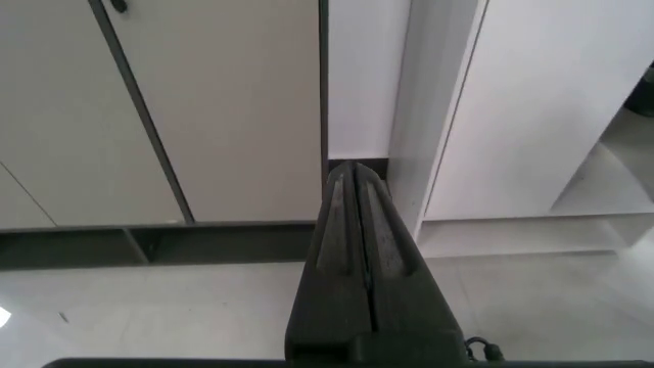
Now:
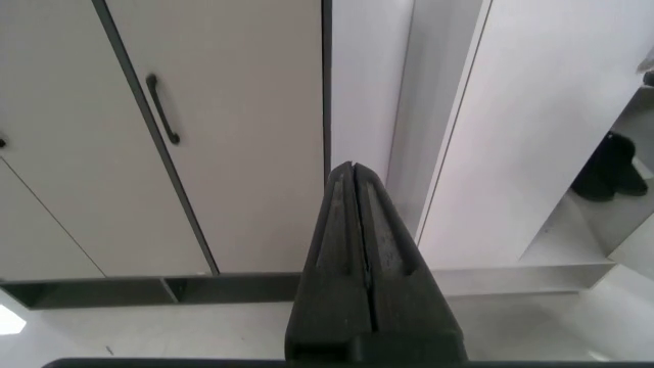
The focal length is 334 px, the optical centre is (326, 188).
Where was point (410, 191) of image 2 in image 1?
[424, 120]
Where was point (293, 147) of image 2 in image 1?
[280, 30]
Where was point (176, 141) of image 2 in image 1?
[123, 15]
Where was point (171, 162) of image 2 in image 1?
[120, 52]
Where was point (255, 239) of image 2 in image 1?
[237, 174]
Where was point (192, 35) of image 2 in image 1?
out of view
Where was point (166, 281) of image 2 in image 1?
[132, 234]
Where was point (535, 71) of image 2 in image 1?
out of view
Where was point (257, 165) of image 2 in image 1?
[233, 58]
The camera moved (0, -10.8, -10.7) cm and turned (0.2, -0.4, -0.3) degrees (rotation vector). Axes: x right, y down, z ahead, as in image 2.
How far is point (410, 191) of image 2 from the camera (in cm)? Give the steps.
Same point in image 1: (424, 120)
Lens distortion: small
With the camera's turn undone = (424, 120) rotated by (-0.2, 0.4, 0.3) degrees = (427, 122)
Shift in y = 122 - 191 = -69 px
Pixels from centre = 122 - 188 = -66 px
Depth = (focal length * move down - pixels from centre * move ahead) / shift = (334 * (-10.8) - (-66) * (-10.7)) / (-69) = (-3607.2 - 706.2) / (-69) = -4313.4 / (-69) = 62.5 cm
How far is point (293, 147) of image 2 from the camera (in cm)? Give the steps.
Same point in image 1: (280, 30)
Lens distortion: small
With the camera's turn undone = (280, 30) rotated by (-0.2, 0.4, 0.3) degrees = (283, 31)
Shift in y = 31 - 147 = -116 px
Pixels from centre = 31 - 188 = -157 px
Depth = (focal length * move down - pixels from centre * move ahead) / shift = (334 * (-10.8) - (-157) * (-10.7)) / (-116) = (-3607.2 - 1679.9) / (-116) = -5287.1 / (-116) = 45.6 cm
